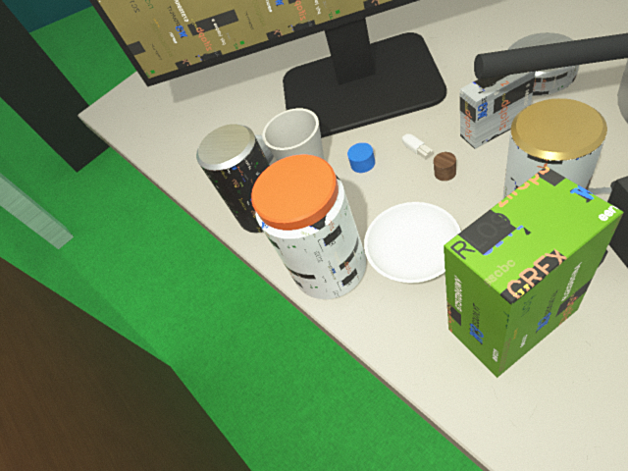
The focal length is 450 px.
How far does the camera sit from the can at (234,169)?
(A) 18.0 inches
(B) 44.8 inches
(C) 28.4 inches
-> A
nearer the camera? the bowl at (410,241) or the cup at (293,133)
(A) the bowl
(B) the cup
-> A
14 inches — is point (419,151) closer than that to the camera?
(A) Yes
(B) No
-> B
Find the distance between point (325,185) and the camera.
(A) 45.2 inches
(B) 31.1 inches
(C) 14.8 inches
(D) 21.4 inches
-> C
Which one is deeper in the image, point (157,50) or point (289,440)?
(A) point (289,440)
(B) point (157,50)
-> A
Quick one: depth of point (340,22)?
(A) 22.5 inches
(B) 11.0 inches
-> A
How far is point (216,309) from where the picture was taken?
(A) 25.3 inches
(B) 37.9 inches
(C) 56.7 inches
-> C
